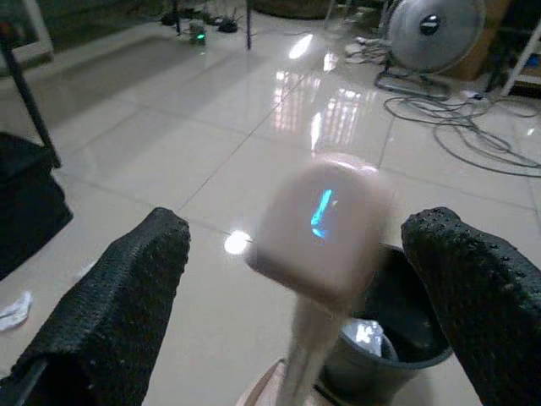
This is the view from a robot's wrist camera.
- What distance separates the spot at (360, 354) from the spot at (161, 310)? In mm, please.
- 518 millimetres
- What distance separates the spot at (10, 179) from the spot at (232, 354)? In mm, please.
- 686 millimetres
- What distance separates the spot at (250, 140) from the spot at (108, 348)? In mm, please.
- 1324 millimetres
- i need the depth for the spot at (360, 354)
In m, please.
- 0.525 metres
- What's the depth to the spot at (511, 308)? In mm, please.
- 63 millimetres
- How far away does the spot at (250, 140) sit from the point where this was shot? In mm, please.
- 1356 millimetres
